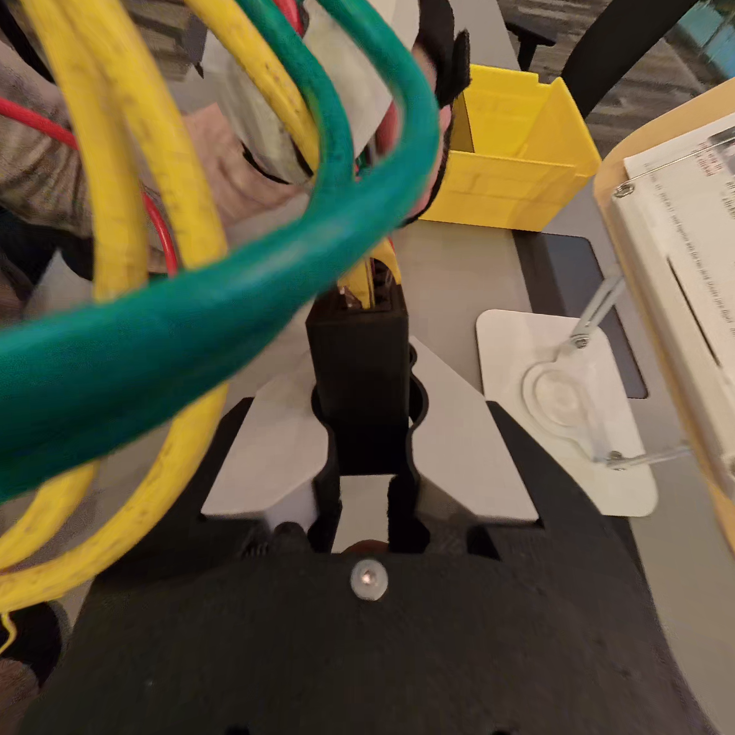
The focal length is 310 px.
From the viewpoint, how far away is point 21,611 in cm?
21.5

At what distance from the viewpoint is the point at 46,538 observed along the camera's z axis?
5.8cm

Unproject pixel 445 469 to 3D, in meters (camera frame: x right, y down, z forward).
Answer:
(0.018, 0.024, 0.073)

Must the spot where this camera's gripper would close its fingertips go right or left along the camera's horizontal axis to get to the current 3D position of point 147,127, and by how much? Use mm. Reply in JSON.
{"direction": "left", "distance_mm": 27}

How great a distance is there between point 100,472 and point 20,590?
27.9cm

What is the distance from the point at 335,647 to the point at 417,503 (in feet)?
0.115

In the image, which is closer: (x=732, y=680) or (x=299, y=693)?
(x=299, y=693)

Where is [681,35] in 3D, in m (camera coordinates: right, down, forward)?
(2.910, -3.073, 2.854)

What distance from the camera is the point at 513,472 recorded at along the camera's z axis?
72 mm

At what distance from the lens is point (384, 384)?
0.084 m

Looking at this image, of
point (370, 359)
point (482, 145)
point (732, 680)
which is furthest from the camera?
point (482, 145)

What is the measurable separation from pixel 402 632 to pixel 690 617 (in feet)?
1.311

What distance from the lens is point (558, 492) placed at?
0.068m

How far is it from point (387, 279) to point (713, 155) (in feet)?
0.918

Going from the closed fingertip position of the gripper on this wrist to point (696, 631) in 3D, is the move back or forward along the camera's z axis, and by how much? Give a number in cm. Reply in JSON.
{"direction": "forward", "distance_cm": 11.3}

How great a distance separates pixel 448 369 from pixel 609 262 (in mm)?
494

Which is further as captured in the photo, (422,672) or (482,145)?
(482,145)

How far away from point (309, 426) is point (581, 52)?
4.790 ft

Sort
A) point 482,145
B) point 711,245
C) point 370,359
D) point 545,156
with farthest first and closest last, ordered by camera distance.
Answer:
point 482,145 > point 545,156 > point 711,245 > point 370,359

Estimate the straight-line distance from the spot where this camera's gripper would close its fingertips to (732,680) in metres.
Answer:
0.416

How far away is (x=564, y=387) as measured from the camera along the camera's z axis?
340 millimetres

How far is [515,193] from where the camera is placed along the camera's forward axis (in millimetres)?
391

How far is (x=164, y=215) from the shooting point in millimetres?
268

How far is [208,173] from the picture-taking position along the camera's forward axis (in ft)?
0.719

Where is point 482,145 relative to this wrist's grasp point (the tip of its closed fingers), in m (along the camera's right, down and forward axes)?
(0.192, -0.358, 0.365)

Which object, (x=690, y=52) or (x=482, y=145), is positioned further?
(x=690, y=52)

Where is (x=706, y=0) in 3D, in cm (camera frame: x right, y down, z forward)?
(341.2, -368.6, 310.1)
